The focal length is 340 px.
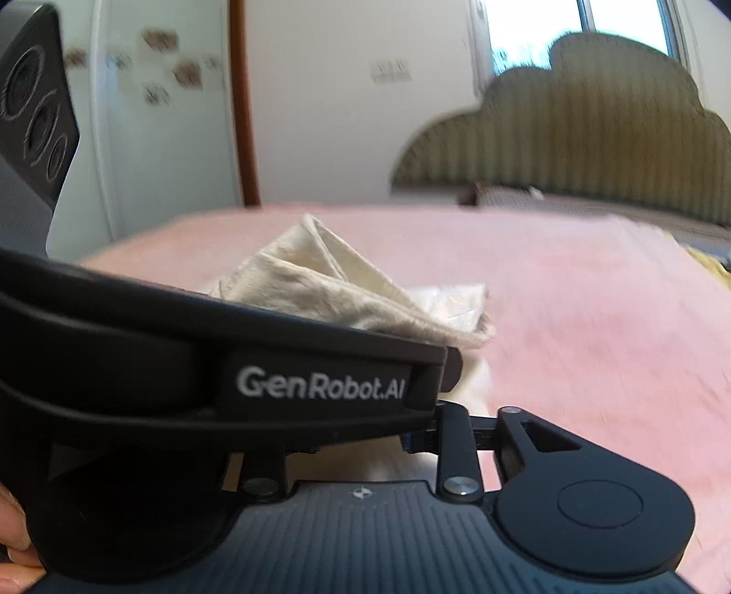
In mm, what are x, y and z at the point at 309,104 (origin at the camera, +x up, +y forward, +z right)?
(928, 1364, -243)

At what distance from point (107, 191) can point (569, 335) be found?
4.141 ft

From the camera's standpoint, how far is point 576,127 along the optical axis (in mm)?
1015

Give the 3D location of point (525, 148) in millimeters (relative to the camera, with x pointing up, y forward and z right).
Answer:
(625, 1138, 641)

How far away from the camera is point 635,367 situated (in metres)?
0.235

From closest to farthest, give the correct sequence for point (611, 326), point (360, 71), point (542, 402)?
point (542, 402)
point (611, 326)
point (360, 71)

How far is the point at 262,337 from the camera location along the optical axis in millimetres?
52

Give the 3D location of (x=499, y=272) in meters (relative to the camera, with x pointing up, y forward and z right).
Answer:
(0.046, 0.421, 0.179)

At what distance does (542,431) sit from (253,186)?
5.798 feet

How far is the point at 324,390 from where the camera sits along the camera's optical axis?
63mm

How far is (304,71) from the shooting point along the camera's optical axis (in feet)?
4.231

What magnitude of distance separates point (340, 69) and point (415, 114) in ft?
1.321

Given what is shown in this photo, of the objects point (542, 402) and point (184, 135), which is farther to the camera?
point (184, 135)

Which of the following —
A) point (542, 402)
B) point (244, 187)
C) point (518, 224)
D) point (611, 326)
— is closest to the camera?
point (542, 402)

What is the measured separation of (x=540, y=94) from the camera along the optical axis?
1.011 m

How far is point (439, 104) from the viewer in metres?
1.207

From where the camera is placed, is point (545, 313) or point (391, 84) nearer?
point (545, 313)

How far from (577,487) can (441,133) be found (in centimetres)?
142.1

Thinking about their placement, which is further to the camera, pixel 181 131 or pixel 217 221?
pixel 181 131

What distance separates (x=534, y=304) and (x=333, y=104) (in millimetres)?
1381

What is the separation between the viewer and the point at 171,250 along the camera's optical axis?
60.6cm

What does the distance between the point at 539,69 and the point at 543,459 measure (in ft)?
4.826

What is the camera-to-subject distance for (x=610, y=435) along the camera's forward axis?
177mm
